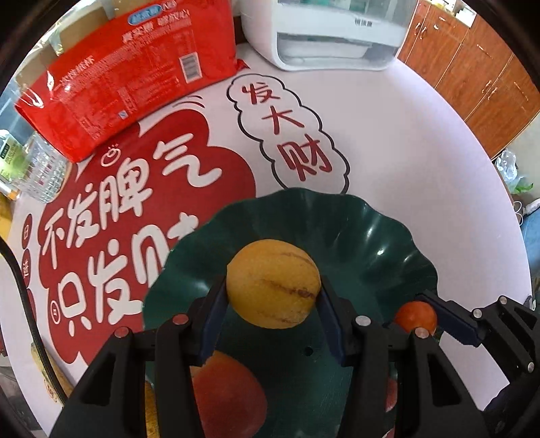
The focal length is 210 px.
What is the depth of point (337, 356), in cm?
6.6
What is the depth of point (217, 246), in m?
0.139
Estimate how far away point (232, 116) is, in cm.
20.6
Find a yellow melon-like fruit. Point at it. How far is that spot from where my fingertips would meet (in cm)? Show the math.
Where the fingertips would meet: at (268, 282), depth ≈ 13.1 cm
Yellow melon-like fruit: at (272, 279), depth ≈ 9.2 cm
Forward = object depth - fingertip depth = 9.2 - 13.1 = -3.9 cm
Right of the fingertips ≈ 0.2 cm
Down from the fingertips ≈ -1.2 cm
Distance = sqrt(forward^2 + right^2 + down^2) = sqrt((-3.9)^2 + 0.2^2 + (-1.2)^2) = 4.1 cm
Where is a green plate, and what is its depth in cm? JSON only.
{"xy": [374, 265], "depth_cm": 14.1}
